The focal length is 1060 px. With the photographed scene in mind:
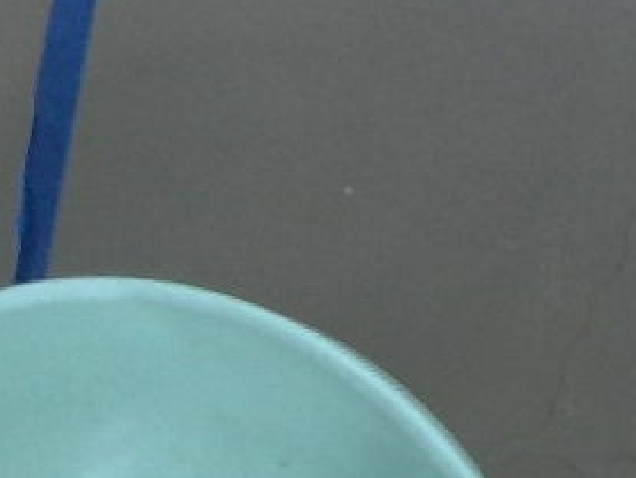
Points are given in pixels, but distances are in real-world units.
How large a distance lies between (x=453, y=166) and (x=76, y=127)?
8.6 cm

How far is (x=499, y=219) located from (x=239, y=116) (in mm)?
62

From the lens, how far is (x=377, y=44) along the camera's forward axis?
0.758 feet

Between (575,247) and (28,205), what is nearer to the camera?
(575,247)

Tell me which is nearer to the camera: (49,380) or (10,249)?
(49,380)

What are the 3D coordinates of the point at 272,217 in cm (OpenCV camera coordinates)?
(-1.0, -0.5, 23.8)

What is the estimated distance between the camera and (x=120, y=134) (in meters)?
0.245

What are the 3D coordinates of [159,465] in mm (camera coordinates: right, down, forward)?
(-29, 42, 209)

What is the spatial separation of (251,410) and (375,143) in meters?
0.065

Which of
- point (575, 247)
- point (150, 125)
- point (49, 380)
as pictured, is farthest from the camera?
point (150, 125)

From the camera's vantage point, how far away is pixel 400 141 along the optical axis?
0.231 m

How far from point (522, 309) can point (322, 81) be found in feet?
0.217

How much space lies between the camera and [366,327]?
23.4 centimetres

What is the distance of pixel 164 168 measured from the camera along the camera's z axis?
24.3 cm

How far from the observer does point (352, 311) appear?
235 mm

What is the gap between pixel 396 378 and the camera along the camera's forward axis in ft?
0.765

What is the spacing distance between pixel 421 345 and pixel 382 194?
3.4 centimetres

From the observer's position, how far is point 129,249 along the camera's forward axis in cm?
24.6

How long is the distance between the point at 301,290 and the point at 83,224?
0.052 m

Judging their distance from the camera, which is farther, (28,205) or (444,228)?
(28,205)

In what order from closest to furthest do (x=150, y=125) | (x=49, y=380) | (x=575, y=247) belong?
(x=49, y=380) → (x=575, y=247) → (x=150, y=125)

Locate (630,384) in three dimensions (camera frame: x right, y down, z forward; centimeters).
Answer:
(6.6, 3.1, 22.2)

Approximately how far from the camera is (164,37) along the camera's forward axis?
0.242 meters
